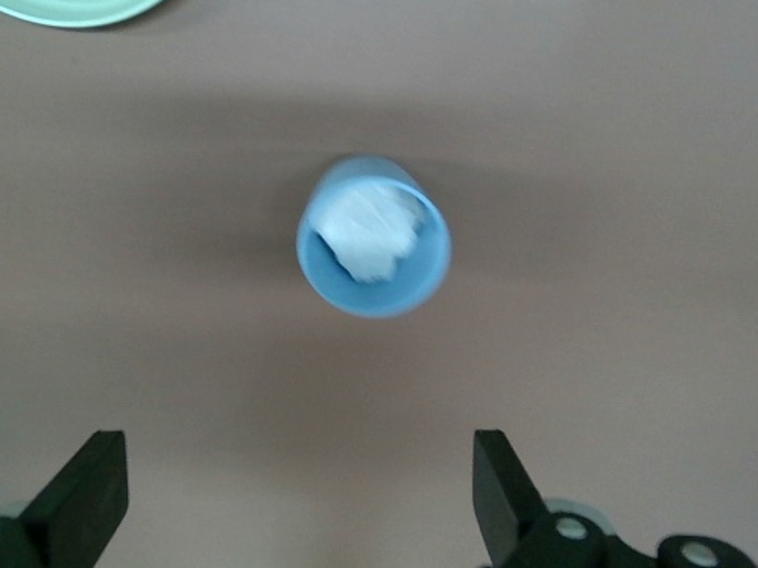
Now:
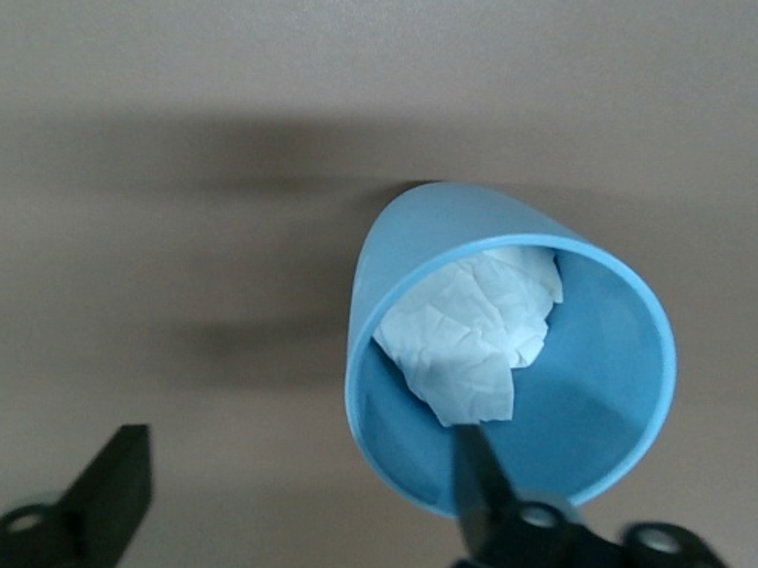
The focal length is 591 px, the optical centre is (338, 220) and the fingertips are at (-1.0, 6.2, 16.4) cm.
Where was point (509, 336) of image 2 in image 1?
[394, 238]
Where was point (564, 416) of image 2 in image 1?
[416, 277]
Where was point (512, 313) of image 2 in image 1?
[395, 226]
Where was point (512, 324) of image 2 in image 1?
[395, 231]
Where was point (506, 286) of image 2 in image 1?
[391, 210]
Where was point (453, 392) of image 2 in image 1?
[361, 265]
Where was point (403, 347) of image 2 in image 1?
[335, 240]
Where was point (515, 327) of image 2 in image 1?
[397, 233]
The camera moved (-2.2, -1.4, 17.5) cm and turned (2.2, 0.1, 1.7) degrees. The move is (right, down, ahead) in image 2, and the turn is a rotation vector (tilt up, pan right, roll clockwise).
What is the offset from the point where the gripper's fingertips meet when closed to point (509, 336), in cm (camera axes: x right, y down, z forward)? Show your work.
Same point in image 1: (394, 238)
Lens distortion: small
With the camera's turn undone = (394, 238) rotated by (-2.2, -0.1, -1.7) degrees = (394, 259)
Parallax in x = 394 - 509 = -115 px
Pixels from centre = 394 - 338 = 56 px
Depth = (focal length * move right - pixels from centre * move ahead) / parallax = (591 * (-2.2) - 56 * 17.5) / (-115) = (-1300.2 - 980) / (-115) = -2280.2 / (-115) = 19.8 cm
Right of the camera = (x - centre x) * depth / focal length = (509 - 338) * 19.8 / 591 = 5.7 cm
Down from the camera = (y - centre y) * depth / focal length = (336 - 220) * 19.8 / 591 = 3.9 cm
Offset = (right, down, depth) - fingertips = (5.7, 3.9, 19.8) - (-1.0, 6.2, 16.4) = (6.7, -2.3, 3.4) cm
If I closed now, would that point be between the fingertips? no
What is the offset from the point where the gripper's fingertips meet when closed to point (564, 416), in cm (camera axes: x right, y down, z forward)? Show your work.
Same point in image 1: (416, 277)
Lens distortion: small
With the camera's turn undone = (416, 277) rotated by (-2.2, -0.1, -1.7) degrees = (417, 298)
Parallax in x = 417 - 564 = -147 px
Pixels from centre = 417 - 338 = 79 px
Depth = (focal length * move right - pixels from centre * move ahead) / parallax = (591 * (-2.2) - 79 * 17.5) / (-147) = (-1300.2 - 1382.5) / (-147) = -2682.7 / (-147) = 18.2 cm
Right of the camera = (x - centre x) * depth / focal length = (564 - 338) * 18.2 / 591 = 7.0 cm
Down from the camera = (y - centre y) * depth / focal length = (416 - 220) * 18.2 / 591 = 6.0 cm
Offset = (right, down, depth) - fingertips = (7.0, 6.0, 18.2) - (-1.0, 6.2, 16.4) = (8.0, -0.2, 1.8) cm
If I closed now, would that point be between the fingertips? no
